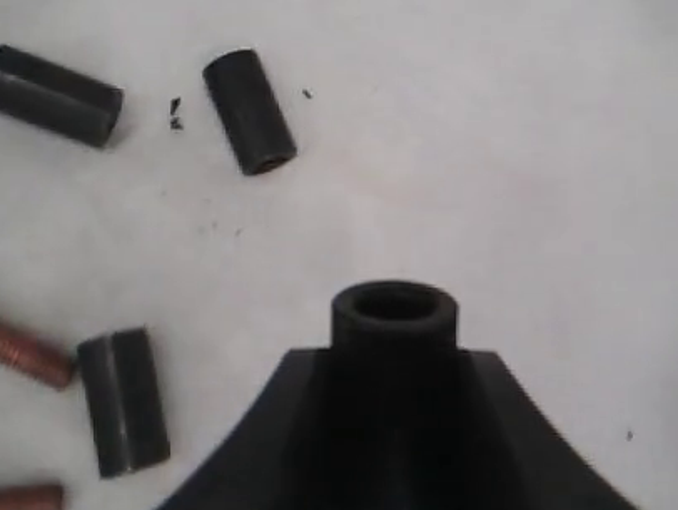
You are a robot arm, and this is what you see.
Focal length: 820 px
**Range to the spot at pixel (428, 15)? A rough figure will do.**
298 mm

**Guess how far the black sleeve at (394, 330) is from the lens. A rough figure will do.**
102 mm

**Is the spot at pixel (161, 156) nearer the camera than the spot at pixel (677, 132), or is it the reverse?**
the spot at pixel (161, 156)

**camera to the spot at pixel (266, 310) distance pls
A rough figure will do.**
253 mm

**Need depth of the spot at pixel (491, 348) from the camera. A rough figure will do.**
269 mm

